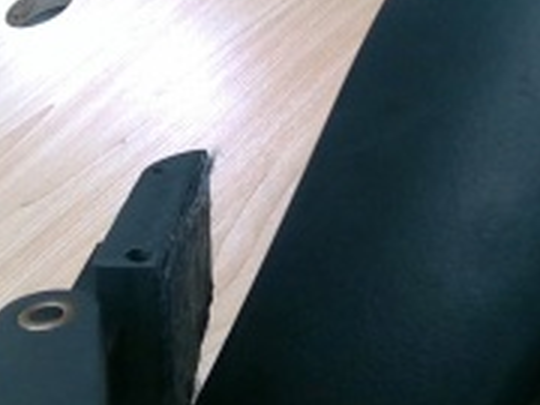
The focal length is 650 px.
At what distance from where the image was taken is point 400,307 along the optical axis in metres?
0.065

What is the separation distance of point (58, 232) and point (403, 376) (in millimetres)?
262

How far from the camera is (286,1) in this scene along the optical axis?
38.3 centimetres

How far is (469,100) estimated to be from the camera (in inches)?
2.54

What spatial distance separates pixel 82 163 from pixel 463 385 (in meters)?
0.292

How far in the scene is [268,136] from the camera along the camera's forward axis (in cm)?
31.3

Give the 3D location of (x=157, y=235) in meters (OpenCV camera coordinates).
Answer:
(-0.014, 0.004, 0.083)

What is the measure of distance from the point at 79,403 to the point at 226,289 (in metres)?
0.203

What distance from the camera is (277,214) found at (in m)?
0.281

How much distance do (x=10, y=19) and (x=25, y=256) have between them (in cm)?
22.4

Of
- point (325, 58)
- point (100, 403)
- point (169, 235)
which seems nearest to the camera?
point (100, 403)

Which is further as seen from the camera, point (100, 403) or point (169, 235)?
point (169, 235)

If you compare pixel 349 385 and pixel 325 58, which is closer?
pixel 349 385

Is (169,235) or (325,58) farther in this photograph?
(325,58)

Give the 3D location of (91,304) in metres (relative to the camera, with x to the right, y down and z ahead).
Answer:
(-0.020, 0.011, 0.074)

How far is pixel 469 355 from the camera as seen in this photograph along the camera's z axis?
6.2 centimetres

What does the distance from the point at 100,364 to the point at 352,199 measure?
30 mm

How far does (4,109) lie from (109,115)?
7.2 centimetres

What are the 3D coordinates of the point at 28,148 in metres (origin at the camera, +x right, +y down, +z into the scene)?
(-0.129, -0.029, 0.346)

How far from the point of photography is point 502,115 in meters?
0.063

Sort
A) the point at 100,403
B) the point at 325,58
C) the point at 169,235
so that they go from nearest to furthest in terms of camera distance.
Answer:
the point at 100,403
the point at 169,235
the point at 325,58

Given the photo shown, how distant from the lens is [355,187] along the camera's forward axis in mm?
70

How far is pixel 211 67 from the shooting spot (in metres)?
0.357
